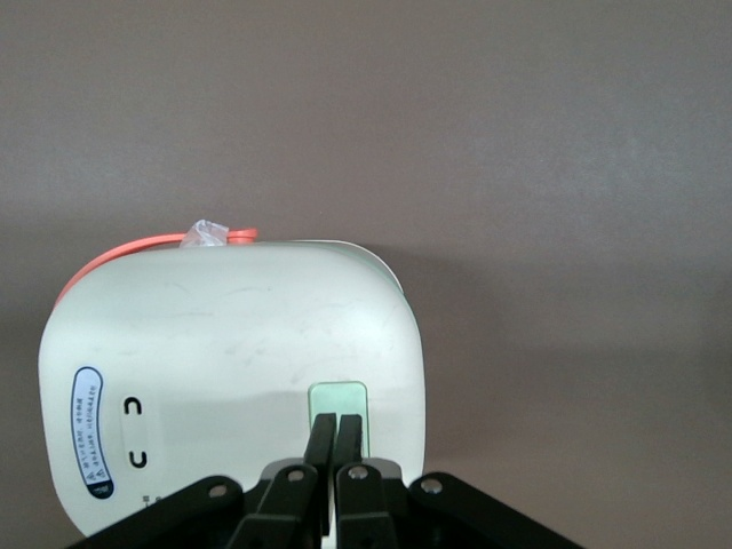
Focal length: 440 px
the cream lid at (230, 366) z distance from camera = 0.191 meters
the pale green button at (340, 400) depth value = 0.193 meters
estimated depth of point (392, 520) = 0.082 meters
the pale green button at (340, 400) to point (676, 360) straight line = 0.321 meters
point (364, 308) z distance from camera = 0.192 meters
